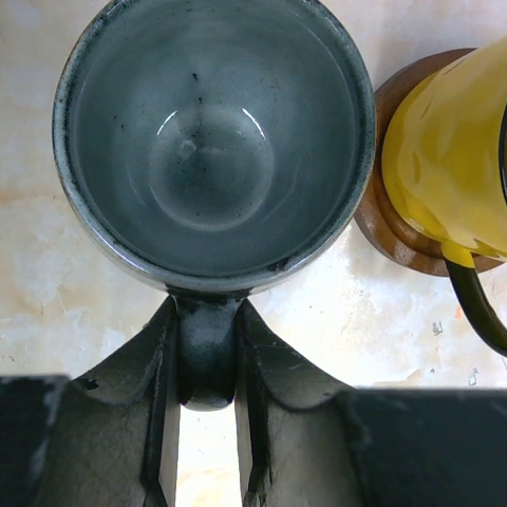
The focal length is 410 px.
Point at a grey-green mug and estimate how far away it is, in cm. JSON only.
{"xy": [214, 120], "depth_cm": 12.9}
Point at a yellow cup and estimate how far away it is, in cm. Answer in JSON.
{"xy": [461, 148], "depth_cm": 13.1}
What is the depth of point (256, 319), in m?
0.119
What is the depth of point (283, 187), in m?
0.128
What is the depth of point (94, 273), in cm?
20.8
